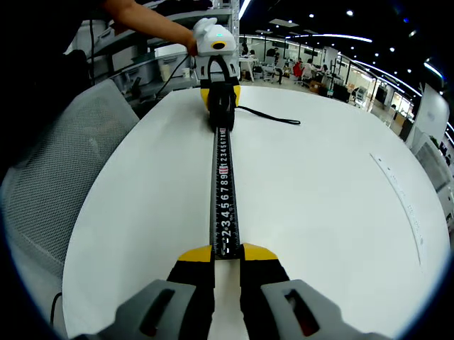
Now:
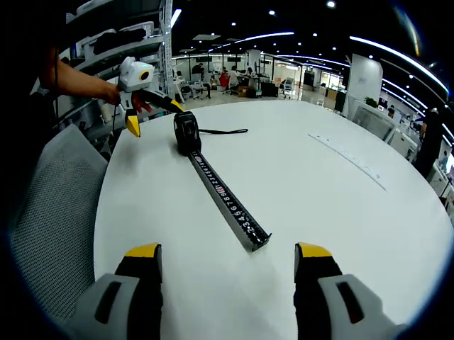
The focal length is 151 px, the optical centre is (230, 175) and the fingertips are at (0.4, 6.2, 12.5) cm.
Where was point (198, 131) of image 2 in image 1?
[236, 106]
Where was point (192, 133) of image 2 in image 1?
[224, 105]
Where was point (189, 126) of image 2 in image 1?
[220, 96]
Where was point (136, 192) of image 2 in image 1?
[143, 158]
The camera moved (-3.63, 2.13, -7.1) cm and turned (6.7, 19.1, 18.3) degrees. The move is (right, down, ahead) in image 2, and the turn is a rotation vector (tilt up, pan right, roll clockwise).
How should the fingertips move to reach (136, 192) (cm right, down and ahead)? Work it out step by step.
Same point in image 1: (143, 158)
Lens distortion: large, but it mostly cancels out here
Without the rotation = (143, 158) rotated by (-6.7, -19.1, -18.3) degrees = (58, 220)
Shift in x = 58 - 136 = -78 px
Pixels from centre = 58 - 230 = -172 px
Depth = (focal length × move right - pixels from centre × move ahead) / shift = (151 × (-3.63) - (-172) × (-7.1)) / (-78) = (-548.13 - 1221.2) / (-78) = -1769.33 / (-78) = 22.7 cm
Right of the camera ≈ -16.5 cm
Down from the camera ≈ 2.9 cm
From the fingertips = (right, down, depth) - fingertips = (-16.5, 2.9, 22.7) - (0.4, 6.2, 12.5) = (-16.9, -3.3, 10.2) cm
Would the fingertips close on that exact spot? no
